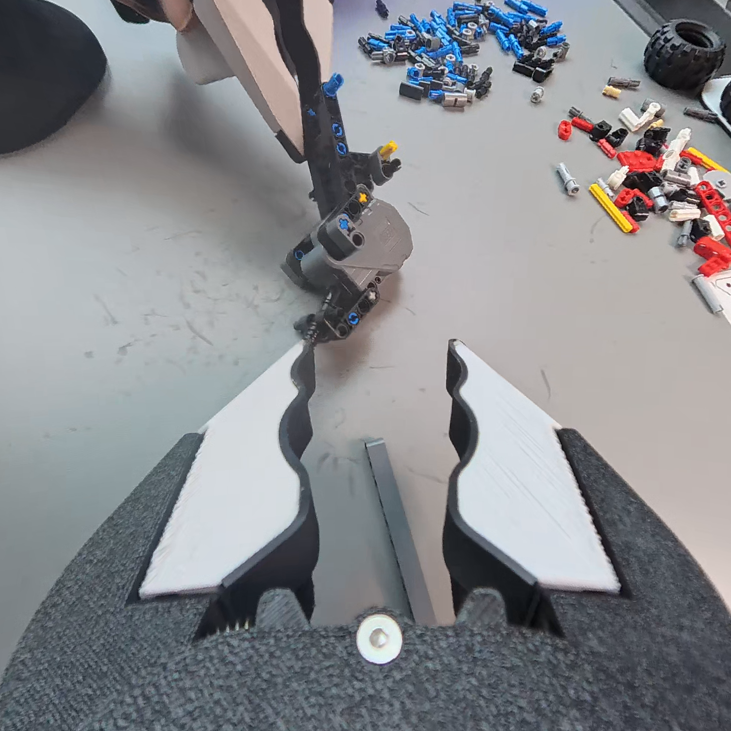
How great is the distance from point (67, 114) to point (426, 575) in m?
0.312

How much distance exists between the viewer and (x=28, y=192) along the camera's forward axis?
0.730 feet

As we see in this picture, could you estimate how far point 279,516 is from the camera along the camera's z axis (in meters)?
0.072

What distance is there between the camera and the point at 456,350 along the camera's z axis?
4.92 inches

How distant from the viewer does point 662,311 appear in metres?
0.216

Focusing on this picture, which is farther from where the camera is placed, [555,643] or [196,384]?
[196,384]

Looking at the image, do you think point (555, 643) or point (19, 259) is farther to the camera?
point (19, 259)

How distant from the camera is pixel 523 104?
0.291 metres

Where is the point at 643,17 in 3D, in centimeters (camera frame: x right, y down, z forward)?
(25.4, -31.3, 36.2)

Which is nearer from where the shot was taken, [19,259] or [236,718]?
[236,718]

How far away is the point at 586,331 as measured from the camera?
0.679 ft

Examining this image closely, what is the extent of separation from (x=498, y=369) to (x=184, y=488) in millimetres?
156

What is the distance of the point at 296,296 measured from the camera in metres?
0.205

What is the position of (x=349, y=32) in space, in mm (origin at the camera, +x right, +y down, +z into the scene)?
(-10, -250, 314)

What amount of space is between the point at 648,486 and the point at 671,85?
329 mm

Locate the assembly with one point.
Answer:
[351, 253]

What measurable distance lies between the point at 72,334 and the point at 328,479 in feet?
0.440

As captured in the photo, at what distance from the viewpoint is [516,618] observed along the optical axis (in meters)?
0.064
